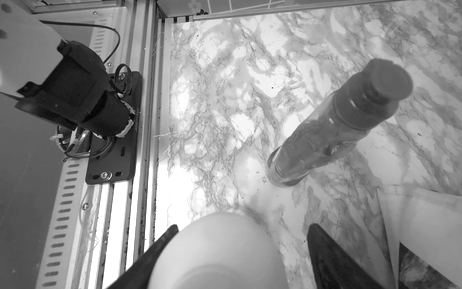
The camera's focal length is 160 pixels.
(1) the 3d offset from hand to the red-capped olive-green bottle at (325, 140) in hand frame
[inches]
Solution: 2.4 inches to the right; 1.4 inches up; 1.8 inches forward.
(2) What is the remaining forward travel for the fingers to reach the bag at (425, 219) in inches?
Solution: 2.4 inches.
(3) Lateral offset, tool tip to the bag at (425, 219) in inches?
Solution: 8.0 inches to the right.
